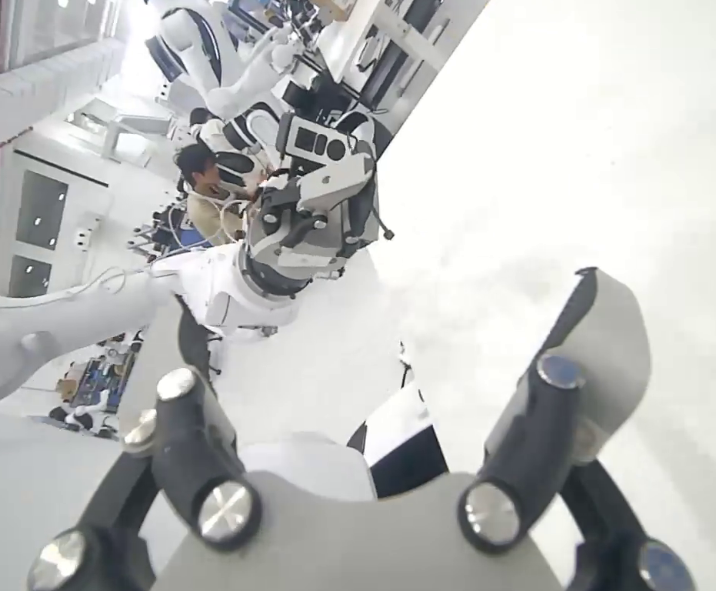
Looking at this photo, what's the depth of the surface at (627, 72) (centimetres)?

roughly 27.6 cm

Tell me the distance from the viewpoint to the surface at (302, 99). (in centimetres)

roughly 262.2 cm

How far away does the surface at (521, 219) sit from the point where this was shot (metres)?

roughly 0.329 m

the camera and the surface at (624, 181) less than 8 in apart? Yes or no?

no

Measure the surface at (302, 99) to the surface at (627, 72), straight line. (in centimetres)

roughly 278.2 cm

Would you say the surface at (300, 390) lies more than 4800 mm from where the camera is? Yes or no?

no

